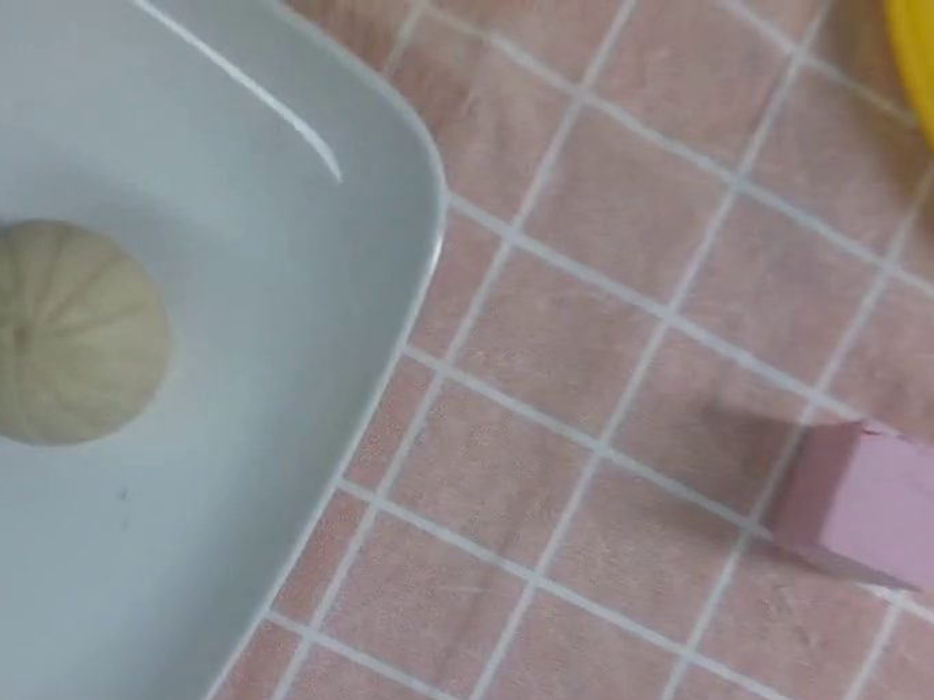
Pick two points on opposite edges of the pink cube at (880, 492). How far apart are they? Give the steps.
True size ≈ 3.7 cm
Opposite edges: (847, 573), (903, 438)
Apparent size = sqrt((903 - 847)^2 + (573 - 438)^2) = 146 px
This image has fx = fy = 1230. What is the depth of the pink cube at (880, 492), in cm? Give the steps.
Distance = focal length * true size / apparent size = 1230 * 3.7 / 146 = 31.2 cm
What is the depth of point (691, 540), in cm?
33.7
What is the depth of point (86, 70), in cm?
30.3
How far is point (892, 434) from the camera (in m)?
0.308
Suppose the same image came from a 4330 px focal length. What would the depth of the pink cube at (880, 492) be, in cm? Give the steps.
Distance = focal length * true size / apparent size = 4330 * 3.7 / 146 = 109.7 cm
